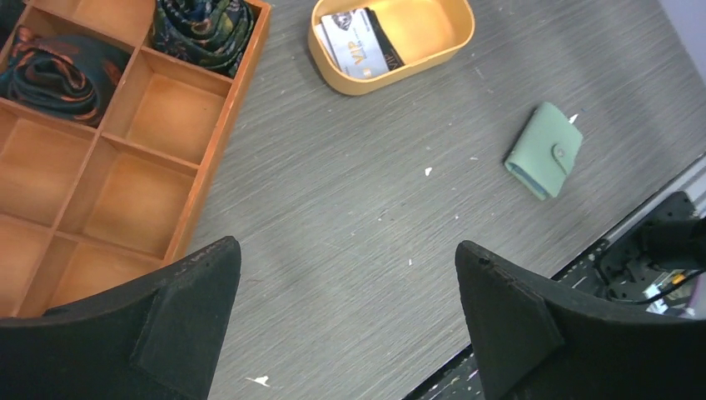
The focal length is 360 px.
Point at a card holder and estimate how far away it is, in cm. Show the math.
Pixel: (540, 160)
Edge pixels: (520, 136), (573, 168)
Size in the image = √((573 - 520)² + (168 - 136)²) = 62 px
True size ≈ 8.1 cm
Distance from the camera = focal length × true size / size in the image = 360 × 8.1 / 62 = 47.0 cm
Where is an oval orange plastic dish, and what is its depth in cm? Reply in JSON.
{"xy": [427, 25], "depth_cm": 43.7}
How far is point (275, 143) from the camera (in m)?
0.37
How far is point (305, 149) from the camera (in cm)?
38.2
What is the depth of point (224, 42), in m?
0.32
